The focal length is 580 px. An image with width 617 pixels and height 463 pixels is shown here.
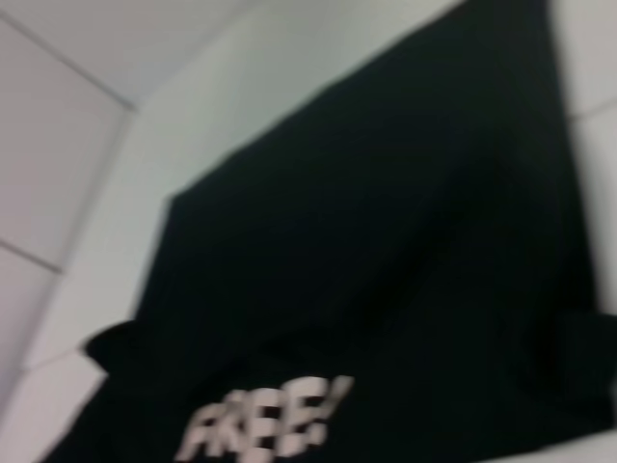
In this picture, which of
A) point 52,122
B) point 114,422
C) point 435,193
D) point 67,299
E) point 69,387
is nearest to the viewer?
point 435,193

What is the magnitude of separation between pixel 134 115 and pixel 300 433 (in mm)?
867

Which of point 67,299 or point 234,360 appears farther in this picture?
point 67,299

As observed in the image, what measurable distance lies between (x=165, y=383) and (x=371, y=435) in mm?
252

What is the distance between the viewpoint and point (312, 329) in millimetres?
433

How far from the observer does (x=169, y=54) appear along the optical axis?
1.093 metres

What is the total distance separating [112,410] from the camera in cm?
58.1

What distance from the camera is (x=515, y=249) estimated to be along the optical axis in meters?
0.347

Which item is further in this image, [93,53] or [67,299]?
[93,53]

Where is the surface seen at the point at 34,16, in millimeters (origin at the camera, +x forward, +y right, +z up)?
(1038, -494, 382)

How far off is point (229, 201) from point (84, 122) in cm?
64.0

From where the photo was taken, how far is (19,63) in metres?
1.073

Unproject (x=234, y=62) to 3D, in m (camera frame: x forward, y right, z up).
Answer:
(0.876, -0.119, 0.256)

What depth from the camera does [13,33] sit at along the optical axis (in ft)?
3.509

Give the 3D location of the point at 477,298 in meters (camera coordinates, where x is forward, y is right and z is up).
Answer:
(0.346, 0.096, -0.039)

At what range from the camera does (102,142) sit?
116.1cm

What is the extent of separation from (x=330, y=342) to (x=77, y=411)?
0.361 metres

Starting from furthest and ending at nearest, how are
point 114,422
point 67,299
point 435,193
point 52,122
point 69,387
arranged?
point 52,122
point 67,299
point 69,387
point 114,422
point 435,193

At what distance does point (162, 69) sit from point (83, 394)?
26.59 inches

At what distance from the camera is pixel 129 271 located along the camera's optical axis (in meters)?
0.742

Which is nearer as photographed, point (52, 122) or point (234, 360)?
point (234, 360)

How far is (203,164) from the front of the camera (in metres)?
0.754

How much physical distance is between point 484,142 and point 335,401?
205mm
